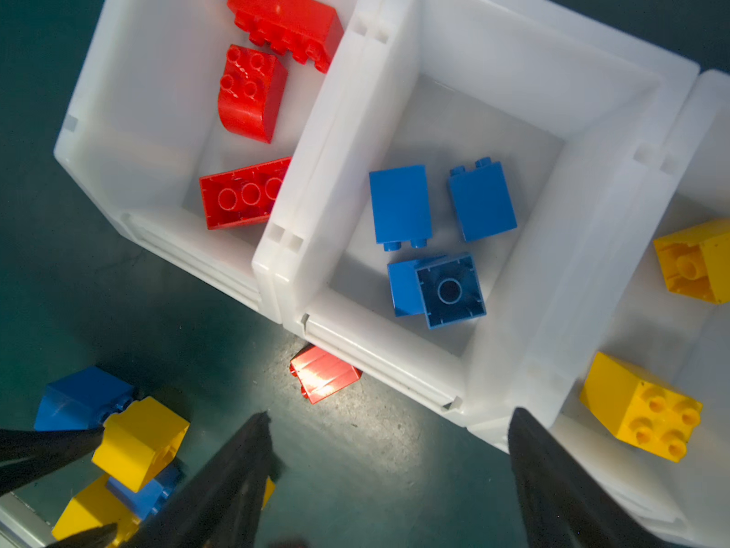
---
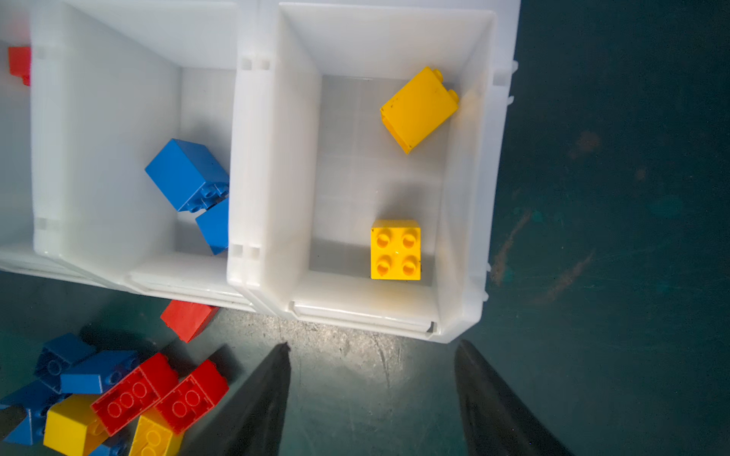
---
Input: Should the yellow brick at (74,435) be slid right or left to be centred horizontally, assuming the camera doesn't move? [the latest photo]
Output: right
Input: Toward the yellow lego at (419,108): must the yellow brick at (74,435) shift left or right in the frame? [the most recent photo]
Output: right
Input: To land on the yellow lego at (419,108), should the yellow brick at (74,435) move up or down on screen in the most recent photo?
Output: up
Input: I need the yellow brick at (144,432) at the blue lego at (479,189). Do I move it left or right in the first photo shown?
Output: right
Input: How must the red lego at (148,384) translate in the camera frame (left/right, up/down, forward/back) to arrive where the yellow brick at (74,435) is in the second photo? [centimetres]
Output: left: 5.8 cm, then down: 3.8 cm, then back: 0.5 cm
